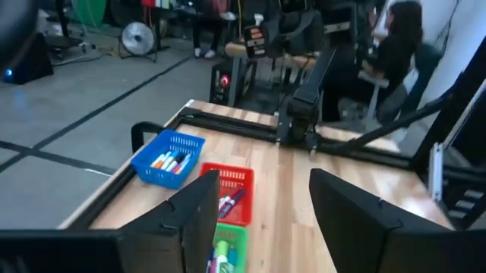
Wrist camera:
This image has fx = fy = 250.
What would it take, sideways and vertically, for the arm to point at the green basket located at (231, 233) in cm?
3.2 to the left / 23.1 down

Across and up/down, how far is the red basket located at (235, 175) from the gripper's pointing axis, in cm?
3.1 to the left / 20.7 down

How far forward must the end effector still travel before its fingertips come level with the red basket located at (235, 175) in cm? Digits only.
38.9

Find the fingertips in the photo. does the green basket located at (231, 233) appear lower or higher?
lower

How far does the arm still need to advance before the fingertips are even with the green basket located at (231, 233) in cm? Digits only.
23.2

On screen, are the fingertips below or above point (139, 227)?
above

